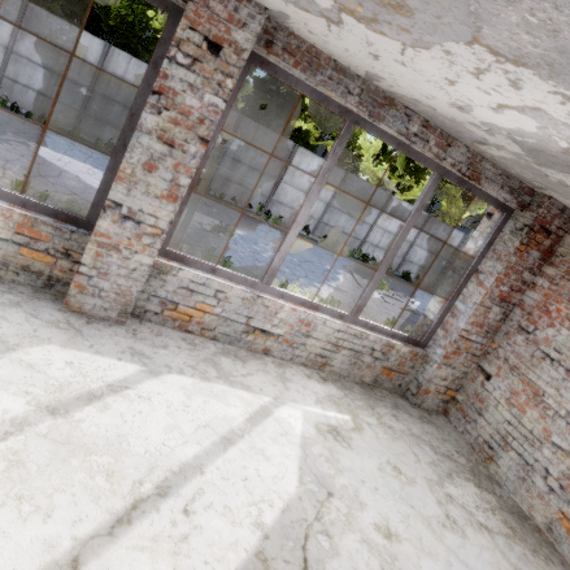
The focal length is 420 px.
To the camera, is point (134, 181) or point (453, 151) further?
point (453, 151)

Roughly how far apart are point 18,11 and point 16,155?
7.49 m

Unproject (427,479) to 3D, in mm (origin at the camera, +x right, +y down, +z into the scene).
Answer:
(1442, 1941, 4488)

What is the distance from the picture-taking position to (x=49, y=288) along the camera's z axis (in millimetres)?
3985

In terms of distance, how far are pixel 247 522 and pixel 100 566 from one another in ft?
3.20

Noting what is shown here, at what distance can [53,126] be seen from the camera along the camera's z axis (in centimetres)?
1492

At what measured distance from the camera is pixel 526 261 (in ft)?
17.4

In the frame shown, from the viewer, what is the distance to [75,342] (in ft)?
11.9

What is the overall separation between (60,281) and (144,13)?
17933mm

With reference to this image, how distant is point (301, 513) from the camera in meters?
3.26

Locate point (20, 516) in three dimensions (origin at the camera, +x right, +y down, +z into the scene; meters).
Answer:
(-1.37, 1.18, 2.27)

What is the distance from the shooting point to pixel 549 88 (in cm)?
217

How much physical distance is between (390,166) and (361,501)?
70.0ft

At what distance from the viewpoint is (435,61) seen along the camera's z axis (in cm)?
258

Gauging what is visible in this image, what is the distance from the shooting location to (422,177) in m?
22.2

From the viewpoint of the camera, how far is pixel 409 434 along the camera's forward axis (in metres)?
5.14

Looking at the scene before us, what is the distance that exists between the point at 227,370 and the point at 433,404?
3177 millimetres

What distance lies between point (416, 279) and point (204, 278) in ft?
69.5

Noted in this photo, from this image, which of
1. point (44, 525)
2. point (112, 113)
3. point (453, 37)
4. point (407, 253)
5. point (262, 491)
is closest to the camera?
point (453, 37)

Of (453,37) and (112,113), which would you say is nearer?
(453,37)

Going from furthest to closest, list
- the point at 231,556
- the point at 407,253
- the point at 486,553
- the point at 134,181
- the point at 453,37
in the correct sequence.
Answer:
1. the point at 407,253
2. the point at 486,553
3. the point at 134,181
4. the point at 231,556
5. the point at 453,37

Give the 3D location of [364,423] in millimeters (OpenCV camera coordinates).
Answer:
(872, 1509, 4830)
